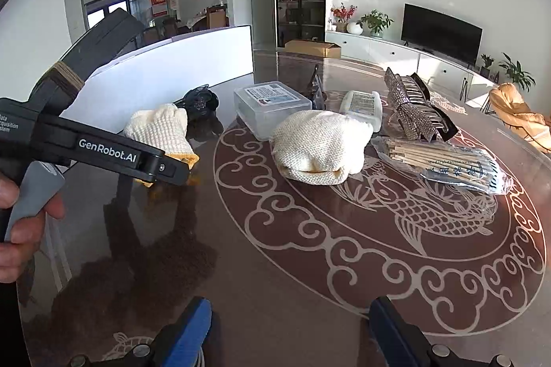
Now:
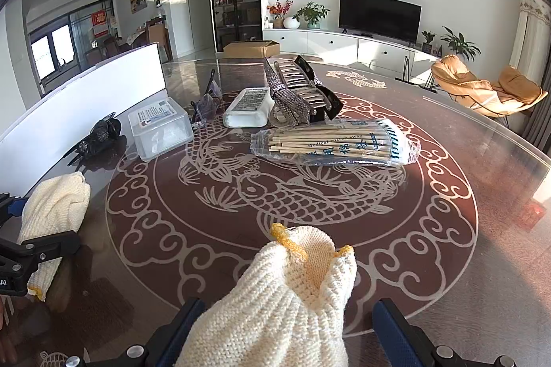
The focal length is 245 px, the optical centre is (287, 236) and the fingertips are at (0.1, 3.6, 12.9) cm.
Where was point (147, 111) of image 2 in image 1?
[259, 91]
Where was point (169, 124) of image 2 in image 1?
[294, 109]
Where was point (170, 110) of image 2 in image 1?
[289, 95]
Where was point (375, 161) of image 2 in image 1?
[479, 187]
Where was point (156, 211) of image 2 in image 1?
[287, 195]
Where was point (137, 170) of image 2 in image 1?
[250, 147]
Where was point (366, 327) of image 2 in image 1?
[481, 328]
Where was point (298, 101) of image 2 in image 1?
[422, 118]
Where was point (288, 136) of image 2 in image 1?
[409, 149]
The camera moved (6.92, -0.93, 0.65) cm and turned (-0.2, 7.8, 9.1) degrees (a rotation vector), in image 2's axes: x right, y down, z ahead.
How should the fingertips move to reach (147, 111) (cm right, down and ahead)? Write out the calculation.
In image 1: (259, 91)
Lens distortion: too large to triangulate
Depth by eye ≈ 21.0 cm
Right of the camera ≈ -15.3 cm
Down from the camera ≈ -13.6 cm
From the fingertips = (right, down, depth) − fingertips = (-15.3, -13.6, 21.0) − (0.1, 3.6, 12.9) = (-15.4, -17.2, 8.1) cm
If I closed now, would that point be between the fingertips? no
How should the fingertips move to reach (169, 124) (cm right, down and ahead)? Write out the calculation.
In image 1: (294, 109)
Lens distortion: too large to triangulate
Depth by eye ≈ 19.3 cm
Right of the camera ≈ -11.0 cm
Down from the camera ≈ -10.5 cm
From the fingertips = (right, down, depth) − fingertips = (-11.0, -10.5, 19.3) − (0.1, 3.6, 12.9) = (-11.1, -14.1, 6.4) cm
If I closed now, would that point be between the fingertips? no
